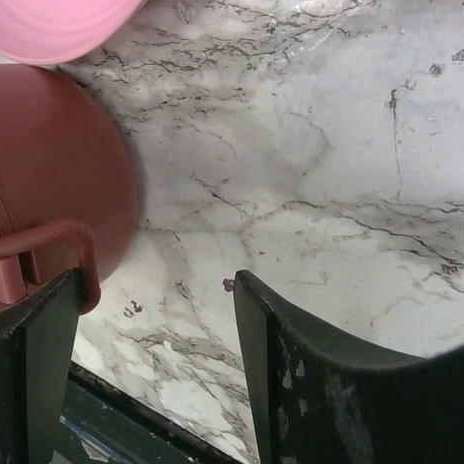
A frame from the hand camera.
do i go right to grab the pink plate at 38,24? No.
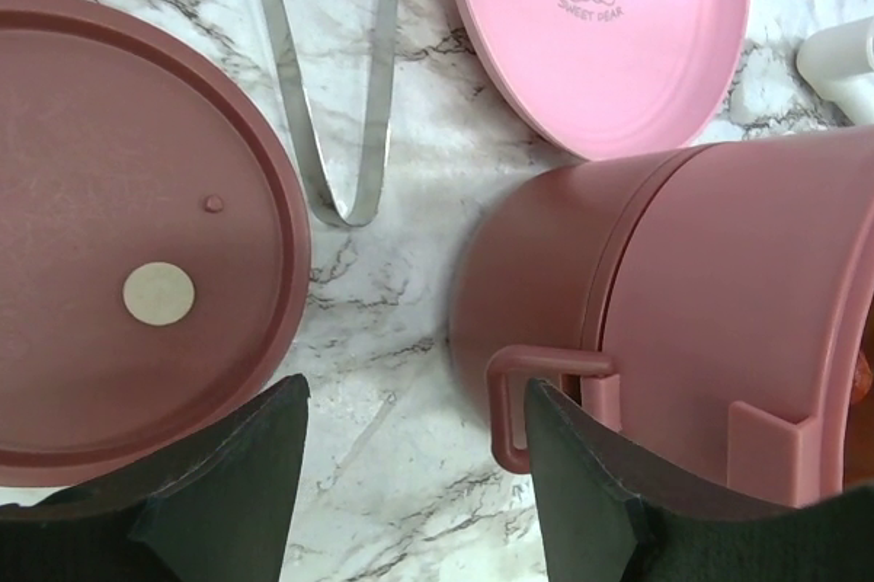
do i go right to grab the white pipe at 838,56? Yes.
